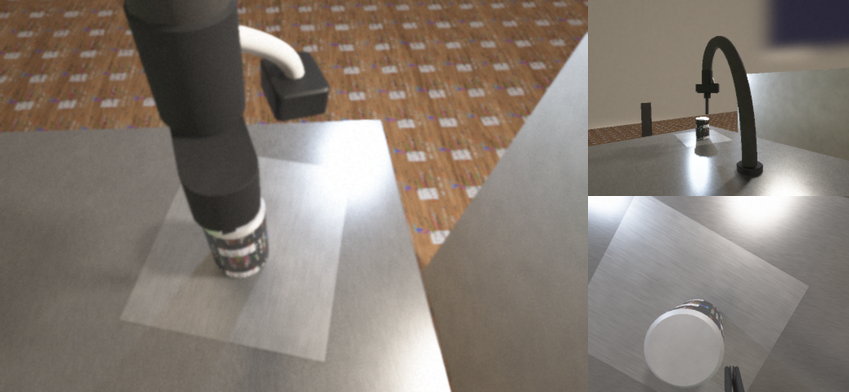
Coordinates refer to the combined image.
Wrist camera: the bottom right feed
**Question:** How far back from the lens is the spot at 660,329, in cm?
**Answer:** I'd estimate 16.5 centimetres.

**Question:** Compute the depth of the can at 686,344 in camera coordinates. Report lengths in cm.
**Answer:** Estimated at 16.6 centimetres.

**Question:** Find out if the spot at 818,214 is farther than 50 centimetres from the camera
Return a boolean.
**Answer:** False

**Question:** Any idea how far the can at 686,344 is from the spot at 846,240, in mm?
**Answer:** 268 millimetres

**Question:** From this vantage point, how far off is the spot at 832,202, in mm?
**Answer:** I'd estimate 266 millimetres.

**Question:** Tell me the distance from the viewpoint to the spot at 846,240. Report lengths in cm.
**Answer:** Approximately 26.9 centimetres.

